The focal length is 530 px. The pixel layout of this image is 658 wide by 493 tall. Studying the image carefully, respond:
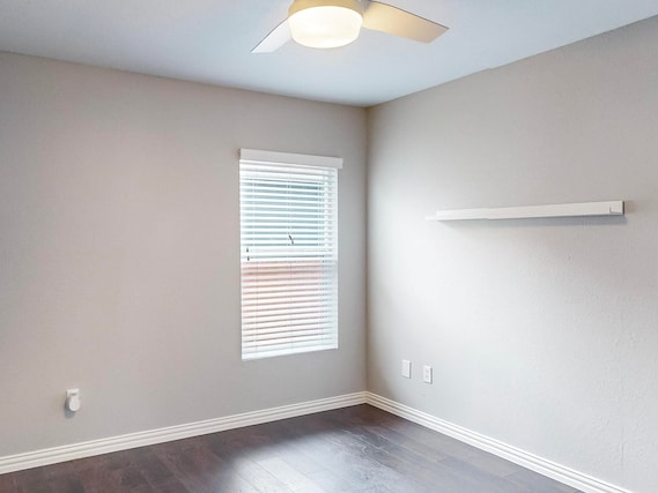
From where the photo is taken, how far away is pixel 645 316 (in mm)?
2549

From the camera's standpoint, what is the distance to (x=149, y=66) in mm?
3276

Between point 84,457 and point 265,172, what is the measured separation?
7.24 ft

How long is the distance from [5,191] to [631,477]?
3.67 meters

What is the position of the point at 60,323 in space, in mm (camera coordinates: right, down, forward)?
(-1608, 465, 3186)

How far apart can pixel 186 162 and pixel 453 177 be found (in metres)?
1.81

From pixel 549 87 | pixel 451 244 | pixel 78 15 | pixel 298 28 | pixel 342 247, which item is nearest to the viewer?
pixel 298 28

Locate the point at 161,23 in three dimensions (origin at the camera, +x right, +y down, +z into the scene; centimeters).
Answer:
(-82, -110, 261)

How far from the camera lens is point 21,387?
10.1 feet

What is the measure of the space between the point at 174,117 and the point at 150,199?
58 cm

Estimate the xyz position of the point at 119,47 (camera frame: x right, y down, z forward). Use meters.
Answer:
(-1.16, -1.11, 2.95)

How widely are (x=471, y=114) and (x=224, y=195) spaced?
1.76m

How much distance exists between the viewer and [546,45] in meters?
2.90

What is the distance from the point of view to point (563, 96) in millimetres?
2902

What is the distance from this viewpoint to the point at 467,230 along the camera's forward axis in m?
3.47

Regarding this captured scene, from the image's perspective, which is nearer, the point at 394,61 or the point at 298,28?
the point at 298,28

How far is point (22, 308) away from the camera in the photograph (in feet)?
10.1

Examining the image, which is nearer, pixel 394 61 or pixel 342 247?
pixel 394 61

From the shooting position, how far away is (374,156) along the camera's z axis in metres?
4.29

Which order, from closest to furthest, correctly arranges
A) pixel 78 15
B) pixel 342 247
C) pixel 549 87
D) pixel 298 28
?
pixel 298 28
pixel 78 15
pixel 549 87
pixel 342 247

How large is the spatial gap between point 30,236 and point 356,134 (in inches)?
97.6

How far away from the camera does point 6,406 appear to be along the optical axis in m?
3.04

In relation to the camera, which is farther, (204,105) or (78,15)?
(204,105)
